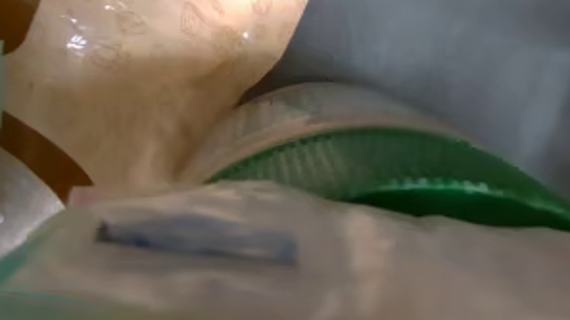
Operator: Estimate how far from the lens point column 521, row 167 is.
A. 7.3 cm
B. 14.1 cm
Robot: B.
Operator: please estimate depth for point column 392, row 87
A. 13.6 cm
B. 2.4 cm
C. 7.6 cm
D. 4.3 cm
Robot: A.
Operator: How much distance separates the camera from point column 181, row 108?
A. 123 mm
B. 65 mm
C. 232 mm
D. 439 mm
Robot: A.
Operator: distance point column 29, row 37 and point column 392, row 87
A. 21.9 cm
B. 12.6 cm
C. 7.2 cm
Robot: C.
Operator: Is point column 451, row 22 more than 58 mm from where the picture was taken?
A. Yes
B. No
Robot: A.
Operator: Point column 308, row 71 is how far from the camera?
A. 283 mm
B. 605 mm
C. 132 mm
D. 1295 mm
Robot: C.
